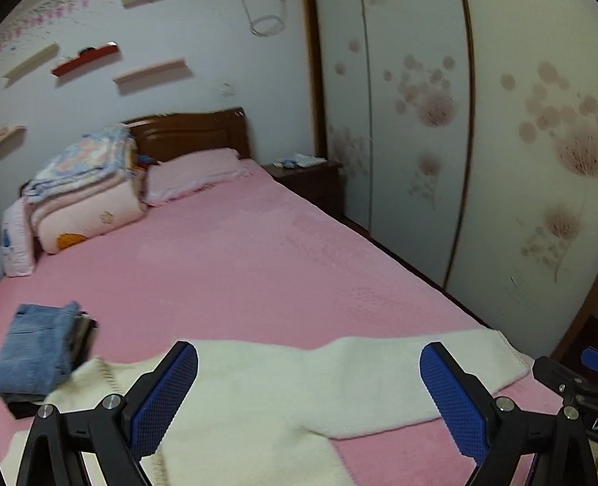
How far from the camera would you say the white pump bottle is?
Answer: There isn't a white pump bottle in this view.
need distance the spot at (236, 98) to the pink pillow near (194, 176)
Answer: 71.9cm.
Point to the bed, then give the depth in centimeters.
Answer: (263, 278), 68.4cm
Give a pixel on a dark nightstand, and its distance along the optical axis in centimeters.
Answer: (307, 180), 176.8cm
